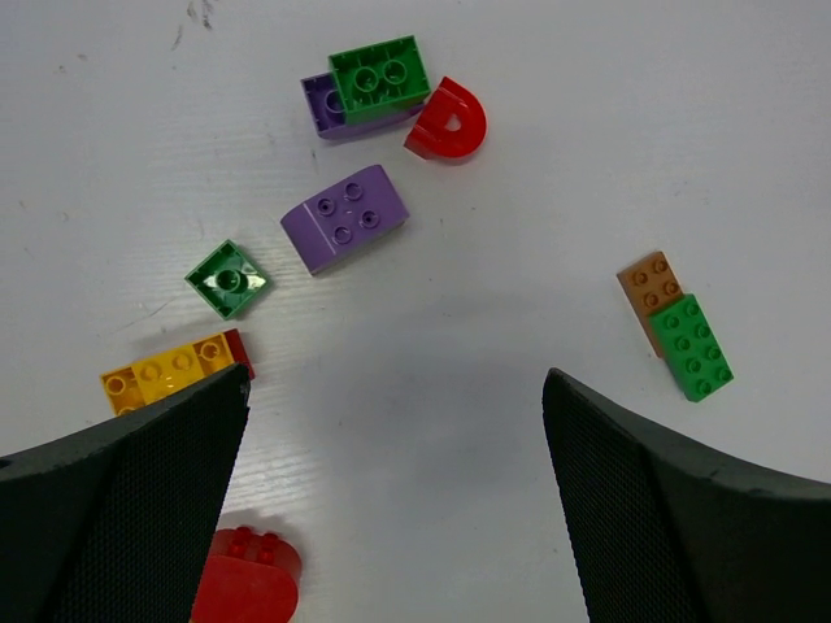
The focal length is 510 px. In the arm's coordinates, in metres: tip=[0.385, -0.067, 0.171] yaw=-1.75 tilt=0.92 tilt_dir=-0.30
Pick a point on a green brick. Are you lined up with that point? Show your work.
Green brick: at (694, 356)
Where the gripper would land if lowered straight down: (365, 351)
Offset right in the picture ≈ 0.207 m
Offset up in the picture ≈ -0.002 m
Picture right, in the arm's axes = (cos(yaw), sin(yaw)) = (cos(-1.75), sin(-1.75)) = (-0.178, -0.984)
Picture up, in the arm's axes = (-sin(yaw), cos(yaw)) = (0.984, -0.178)
Move = offset right × picture right + offset up × picture up = 0.207 × (-0.178, -0.984) + (-0.002) × (0.984, -0.178) = (-0.039, -0.203) m
Target = tip + move = (0.385, -0.067) + (-0.039, -0.203) = (0.346, -0.270) m
Distance to move = √((-0.039)² + (-0.203)²) = 0.207 m
Lined up (within 0.02 m)? 0.207 ≥ 0.02, so no
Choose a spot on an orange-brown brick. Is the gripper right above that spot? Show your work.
Orange-brown brick: at (651, 284)
Where the gripper would land if lowered straight down: (365, 351)
Offset right in the picture ≈ 0.181 m
Offset up in the picture ≈ 0.044 m
Picture right, in the arm's axes = (cos(yaw), sin(yaw)) = (cos(-1.75), sin(-1.75)) = (-0.178, -0.984)
Picture up, in the arm's axes = (-sin(yaw), cos(yaw)) = (0.984, -0.178)
Move = offset right × picture right + offset up × picture up = 0.181 × (-0.178, -0.984) + 0.044 × (0.984, -0.178) = (0.011, -0.186) m
Target = tip + move = (0.385, -0.067) + (0.011, -0.186) = (0.396, -0.253) m
Distance to move = √(0.011² + (-0.186)²) = 0.186 m
Lined up (within 0.02 m)? 0.186 ≥ 0.02, so no
